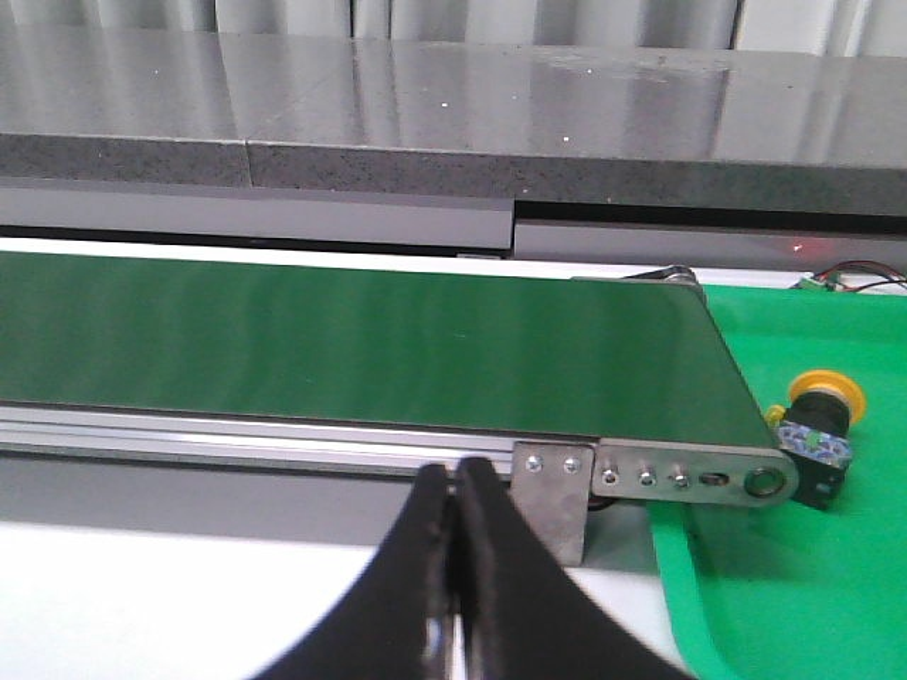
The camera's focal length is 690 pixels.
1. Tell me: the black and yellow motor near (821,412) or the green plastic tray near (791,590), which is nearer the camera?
The green plastic tray
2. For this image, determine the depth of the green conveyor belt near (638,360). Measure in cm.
34.3cm
